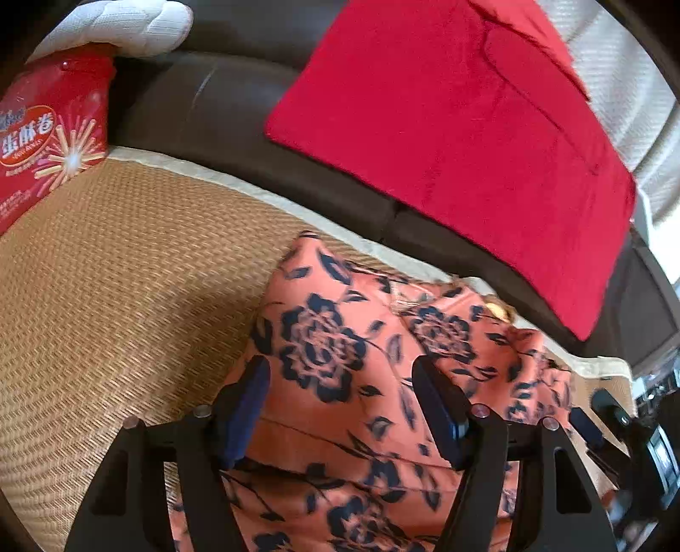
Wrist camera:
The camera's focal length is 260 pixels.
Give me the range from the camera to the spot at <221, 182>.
12.4 inches
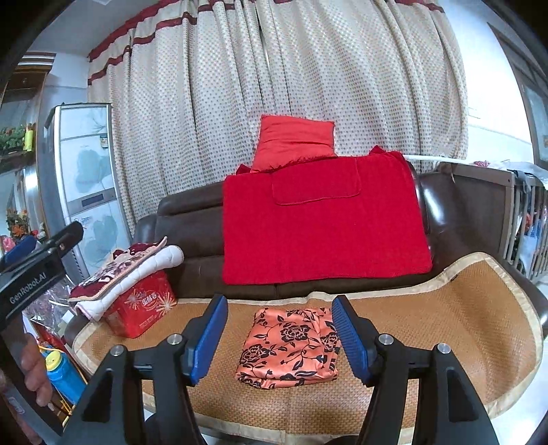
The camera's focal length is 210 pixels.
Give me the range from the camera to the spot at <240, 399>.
14.9 inches
